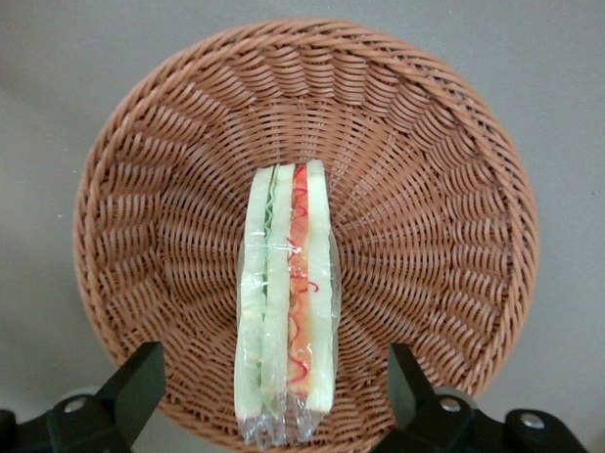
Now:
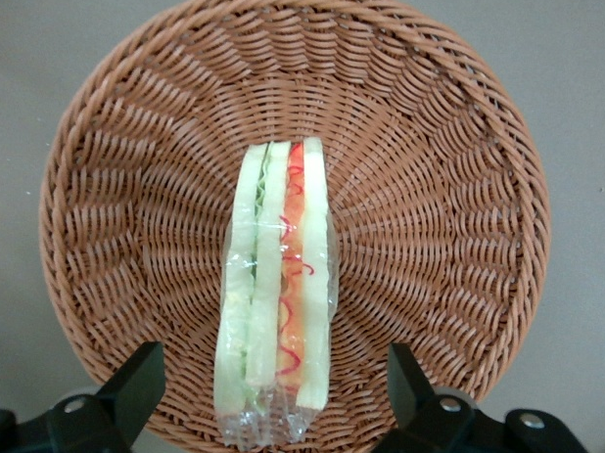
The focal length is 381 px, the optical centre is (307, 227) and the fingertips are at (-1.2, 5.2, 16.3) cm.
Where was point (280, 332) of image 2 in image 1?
[289, 345]
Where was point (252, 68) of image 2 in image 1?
[256, 96]
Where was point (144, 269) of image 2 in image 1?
[167, 282]
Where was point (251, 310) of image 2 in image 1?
[263, 327]
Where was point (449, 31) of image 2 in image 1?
[438, 62]
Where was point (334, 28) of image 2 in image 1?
[330, 61]
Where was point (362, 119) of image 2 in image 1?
[361, 139]
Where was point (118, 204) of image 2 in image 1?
[141, 225]
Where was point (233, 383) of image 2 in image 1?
[250, 391]
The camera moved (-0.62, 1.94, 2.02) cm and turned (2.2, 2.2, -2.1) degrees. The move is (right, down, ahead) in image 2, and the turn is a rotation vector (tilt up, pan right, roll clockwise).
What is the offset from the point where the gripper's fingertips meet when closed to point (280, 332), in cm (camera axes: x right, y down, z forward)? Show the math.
Same point in image 1: (289, 345)
Lens distortion: small
With the camera's turn undone = (289, 345) rotated by (-2.2, -2.2, 2.1) degrees = (269, 361)
Parallax in y = 361 − 332 = 29 px
Pixels from centre = 361 − 227 = 134 px
Depth = (focal length × move down − pixels from centre × move ahead) / parallax = (381 × 1.94 − 134 × 2.02) / 29 = (739.14 − 270.68) / 29 = 468.46 / 29 = 16.2 cm
Right of the camera = (x − centre x) × depth / focal length = (280 − 307) × 16.2 / 381 = -1.1 cm
Down from the camera = (y − centre y) × depth / focal length = (332 − 227) × 16.2 / 381 = 4.5 cm
From the fingertips = (right, down, depth) − fingertips = (-1.1, 4.5, 16.2) − (-1.2, 5.2, 16.3) = (0.1, -0.7, -0.1) cm
If I closed now, would that point be between the fingertips? yes
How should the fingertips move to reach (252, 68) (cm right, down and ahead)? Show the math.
Same point in image 1: (256, 96)
Lens distortion: small
With the camera's turn undone = (256, 96) rotated by (-2.2, -2.2, 2.1) degrees = (246, 109)
Parallax in y = 109 − 68 = 41 px
Pixels from centre = 109 − 227 = -118 px
Depth = (focal length × move down − pixels from centre × move ahead) / parallax = (381 × 1.94 − (-118) × 2.02) / 41 = (739.14 − (-238.36)) / 41 = 977.5 / 41 = 23.8 cm
Right of the camera = (x − centre x) × depth / focal length = (252 − 307) × 23.8 / 381 = -3.4 cm
Down from the camera = (y − centre y) × depth / focal length = (68 − 227) × 23.8 / 381 = -9.9 cm
From the fingertips = (right, down, depth) − fingertips = (-3.4, -9.9, 23.8) − (-1.2, 5.2, 16.3) = (-2.2, -15.1, 7.5) cm
If I closed now, would that point be between the fingertips? no
